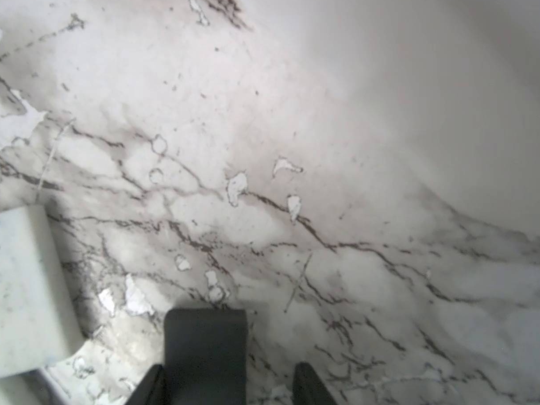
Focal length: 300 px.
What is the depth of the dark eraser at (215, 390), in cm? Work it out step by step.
True size ~ 2.3 cm
Edge pixels: (166, 390), (245, 390)
Size in the image = 245 - 166 = 79 px
Distance from the camera = focal length * true size / size in the image = 300 * 2.3 / 79 = 8.7 cm
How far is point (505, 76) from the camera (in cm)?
8.8
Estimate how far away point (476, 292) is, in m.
0.09
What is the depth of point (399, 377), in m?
0.10
